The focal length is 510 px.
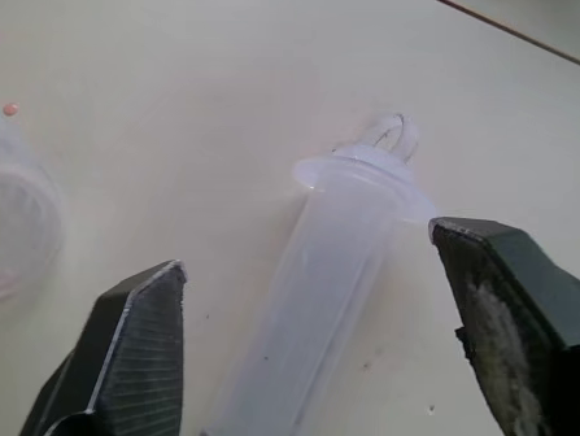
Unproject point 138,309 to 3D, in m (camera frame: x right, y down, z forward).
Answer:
(-0.023, 0.014, 0.075)

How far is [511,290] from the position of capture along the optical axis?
0.069 m

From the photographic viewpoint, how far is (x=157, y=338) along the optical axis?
0.080 m

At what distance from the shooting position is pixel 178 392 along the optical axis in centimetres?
8.7

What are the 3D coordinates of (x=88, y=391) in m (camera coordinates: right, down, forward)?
(-0.025, 0.021, 0.061)

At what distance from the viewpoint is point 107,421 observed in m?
0.060

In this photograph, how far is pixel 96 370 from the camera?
0.063 metres

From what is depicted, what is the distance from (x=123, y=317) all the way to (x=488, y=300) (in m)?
0.053

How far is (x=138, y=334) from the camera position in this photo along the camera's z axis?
0.073m

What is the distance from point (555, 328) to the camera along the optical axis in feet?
0.205

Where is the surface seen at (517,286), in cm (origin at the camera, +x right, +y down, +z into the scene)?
(3.0, 0.9, 6.9)

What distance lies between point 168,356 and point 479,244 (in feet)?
0.172

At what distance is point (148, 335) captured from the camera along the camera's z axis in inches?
3.02

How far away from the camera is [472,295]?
0.083 m
